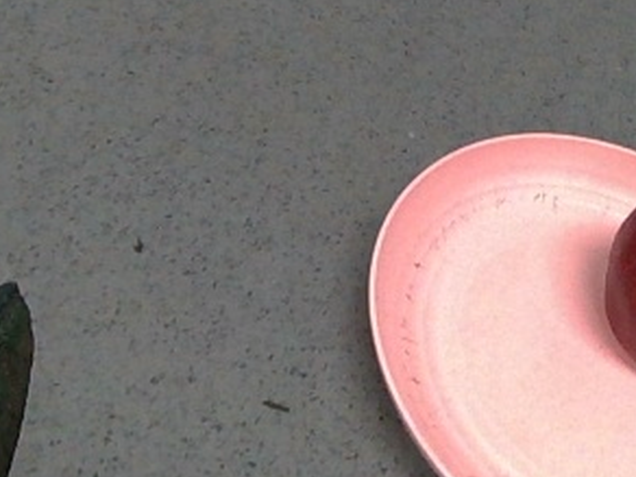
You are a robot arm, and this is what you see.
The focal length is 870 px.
What's the range from the camera to the spot at (31, 133)?
A: 77.4 centimeters B: 41.6 centimeters C: 22.3 centimeters
Answer: B
Camera distance of the spot at (240, 353)?
A: 36.5 centimeters B: 63.2 centimeters
Answer: A
Kindly provide the distance between the spot at (532, 388) and the spot at (240, 353).
A: 19.3 centimeters B: 29.6 centimeters C: 12.5 centimeters D: 45.6 centimeters
Answer: C
How much is the distance from the spot at (221, 282) to the spot at (9, 192)?
A: 10.5 centimeters B: 6.8 centimeters
Answer: A
Compare the spot at (480, 109) with the spot at (221, 282): which one is closer to the camera?
A: the spot at (480, 109) B: the spot at (221, 282)
Answer: B
At what distance from the camera does the spot at (532, 388) appear?
A: 37.9 centimeters B: 58.8 centimeters
Answer: A
Camera-to-spot at (560, 425) range?
A: 8.6 centimeters B: 37.1 centimeters C: 17.9 centimeters
Answer: B
